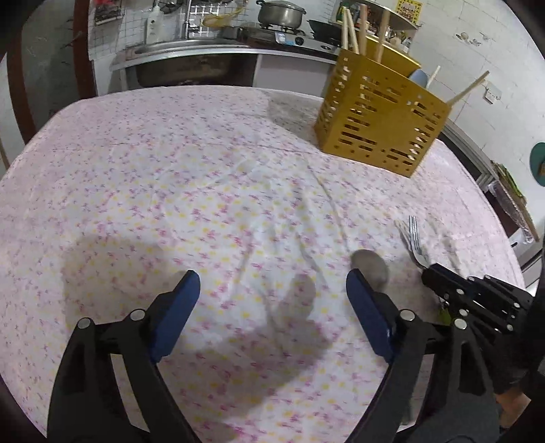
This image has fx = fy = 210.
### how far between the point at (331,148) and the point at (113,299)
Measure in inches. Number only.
10.5

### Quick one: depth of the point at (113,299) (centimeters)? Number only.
10.3

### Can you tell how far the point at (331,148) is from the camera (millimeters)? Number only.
243

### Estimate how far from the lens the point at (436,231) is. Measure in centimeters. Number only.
20.5

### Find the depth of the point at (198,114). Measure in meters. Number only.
0.243

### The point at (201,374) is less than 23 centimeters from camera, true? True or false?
True.

